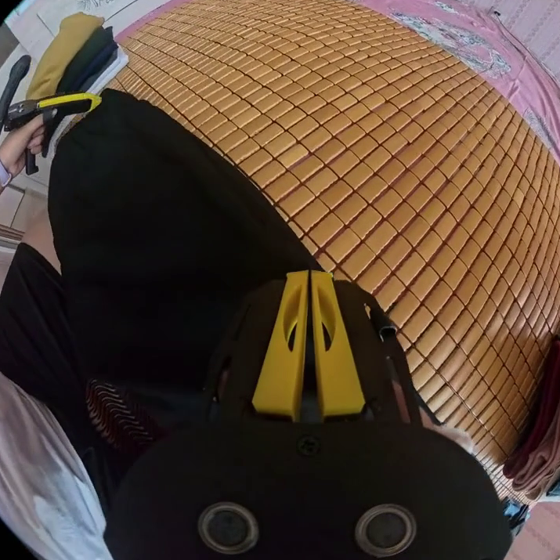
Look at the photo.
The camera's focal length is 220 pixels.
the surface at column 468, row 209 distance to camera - 21 centimetres
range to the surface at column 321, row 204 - 23 centimetres
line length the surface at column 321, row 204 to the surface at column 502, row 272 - 26 centimetres
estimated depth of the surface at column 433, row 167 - 22 centimetres
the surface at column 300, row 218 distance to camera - 22 centimetres
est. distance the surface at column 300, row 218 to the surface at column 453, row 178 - 22 centimetres
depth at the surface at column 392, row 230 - 22 centimetres
